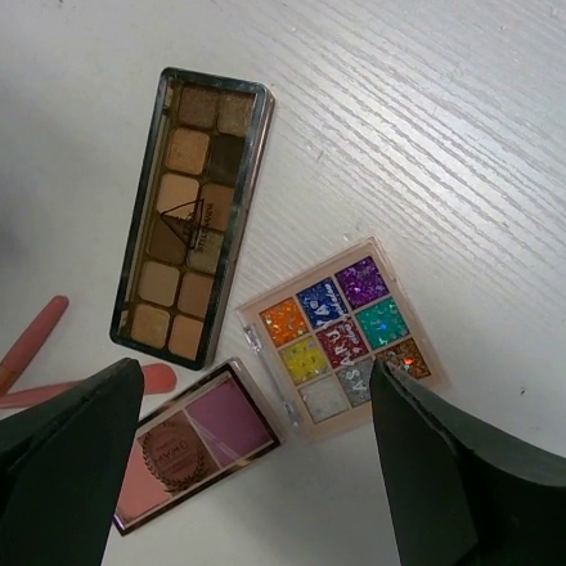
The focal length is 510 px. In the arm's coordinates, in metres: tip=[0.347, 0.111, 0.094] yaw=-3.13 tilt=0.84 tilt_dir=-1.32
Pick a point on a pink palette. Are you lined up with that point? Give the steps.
Pink palette: at (192, 444)
Where the gripper would land if lowered straight down: (308, 341)
Offset right in the picture ≈ -0.058 m
Offset up in the picture ≈ -0.053 m
Picture right, in the arm's axes = (cos(yaw), sin(yaw)) = (cos(-3.13), sin(-3.13)) = (-1.000, -0.012)
Picture up, in the arm's axes = (-sin(yaw), cos(yaw)) = (0.012, -1.000)
Move = offset right × picture right + offset up × picture up = -0.058 × (-1.000, -0.012) + (-0.053) × (0.012, -1.000) = (0.057, 0.054) m
Goal = tip + move = (0.347, 0.111) + (0.057, 0.054) = (0.404, 0.165) m
Distance to move = √(0.057² + 0.054²) = 0.079 m
Lined up (within 0.02 m)? 0.079 ≥ 0.02, so no
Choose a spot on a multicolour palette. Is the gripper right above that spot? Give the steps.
Multicolour palette: at (337, 337)
Where the gripper would land if lowered straight down: (308, 341)
Offset right in the picture ≈ 0.013 m
Offset up in the picture ≈ 0.002 m
Picture right, in the arm's axes = (cos(yaw), sin(yaw)) = (cos(-3.13), sin(-3.13)) = (-1.000, -0.012)
Picture up, in the arm's axes = (-sin(yaw), cos(yaw)) = (0.012, -1.000)
Move = offset right × picture right + offset up × picture up = 0.013 × (-1.000, -0.012) + 0.002 × (0.012, -1.000) = (-0.013, -0.002) m
Goal = tip + move = (0.347, 0.111) + (-0.013, -0.002) = (0.334, 0.109) m
Distance to move = √((-0.013)² + (-0.002)²) = 0.013 m
Lined up (within 0.02 m)? 0.013 < 0.02, so yes
